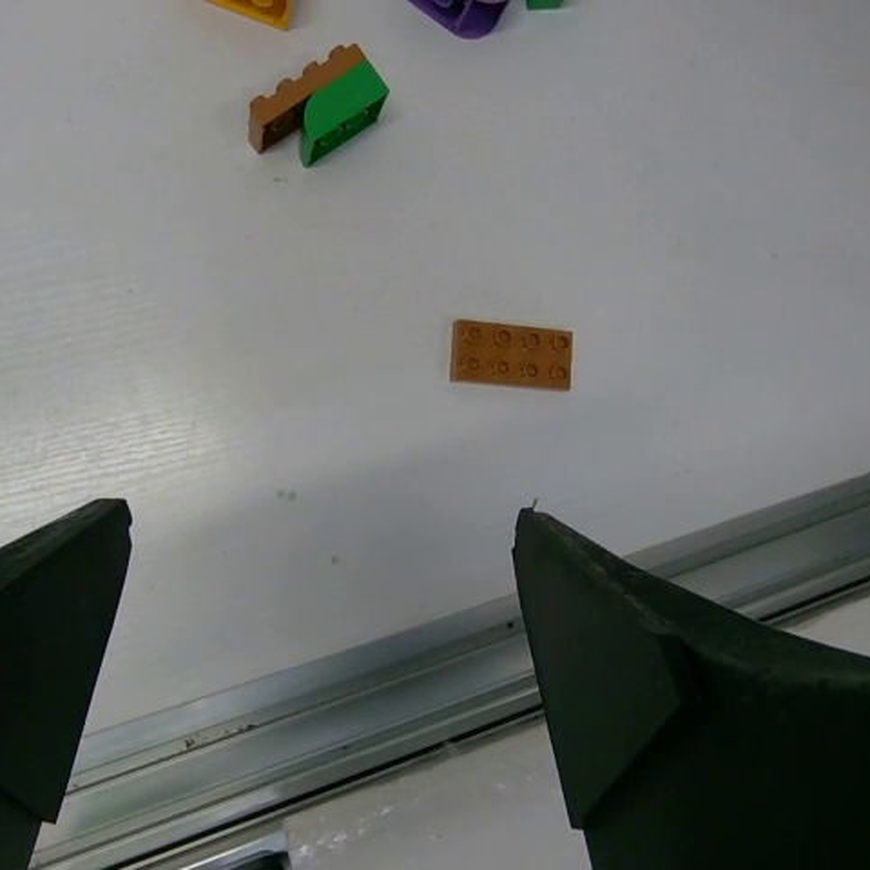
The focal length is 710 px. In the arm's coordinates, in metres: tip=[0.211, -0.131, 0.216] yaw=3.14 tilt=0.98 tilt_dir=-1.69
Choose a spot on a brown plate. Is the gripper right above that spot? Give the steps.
Brown plate: pixel (512, 354)
Spot straight below the gripper: (261, 511)
Error right in the image ≈ 0.127 m
Error up in the image ≈ 0.082 m
Image right, in the arm's axes = (cos(yaw), sin(yaw)) = (cos(3.14), sin(3.14)) = (-1.000, 0.002)
Image up, in the arm's axes = (-sin(yaw), cos(yaw)) = (-0.002, -1.000)
Move = error right × image right + error up × image up = 0.127 × (-1.000, 0.002) + 0.082 × (-0.002, -1.000) = (-0.127, -0.082) m
Goal = tip + move = (0.211, -0.131) + (-0.127, -0.082) = (0.084, -0.213) m
Length of the move = √((-0.127)² + (-0.082)²) = 0.151 m
Lined up (within 0.02 m)? 0.151 ≥ 0.02, so no
